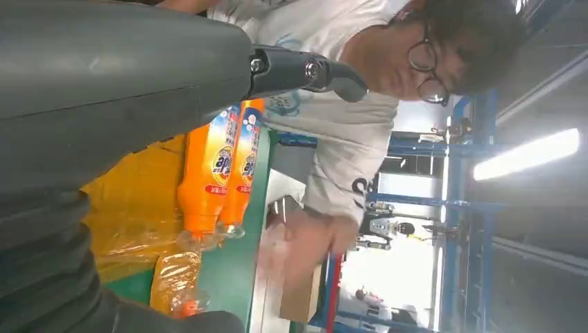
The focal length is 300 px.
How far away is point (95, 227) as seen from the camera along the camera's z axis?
1.098 ft
